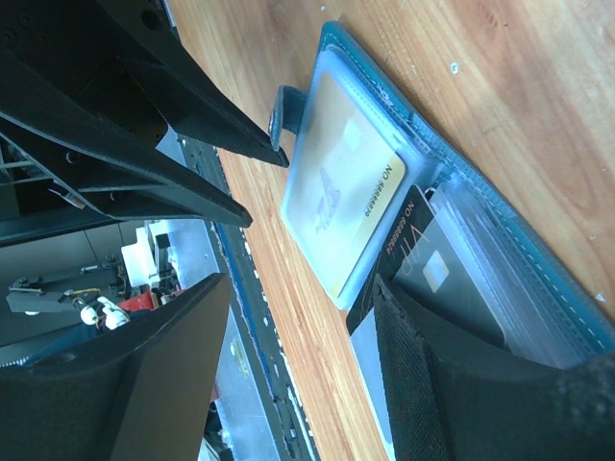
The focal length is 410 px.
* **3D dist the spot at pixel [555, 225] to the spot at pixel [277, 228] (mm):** 190
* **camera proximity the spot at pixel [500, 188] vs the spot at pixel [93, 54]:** spot at pixel [500, 188]
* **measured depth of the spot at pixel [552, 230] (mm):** 99
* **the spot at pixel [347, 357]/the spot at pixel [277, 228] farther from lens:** spot at pixel [277, 228]
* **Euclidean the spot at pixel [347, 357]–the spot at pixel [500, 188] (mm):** 140
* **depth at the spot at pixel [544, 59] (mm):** 91
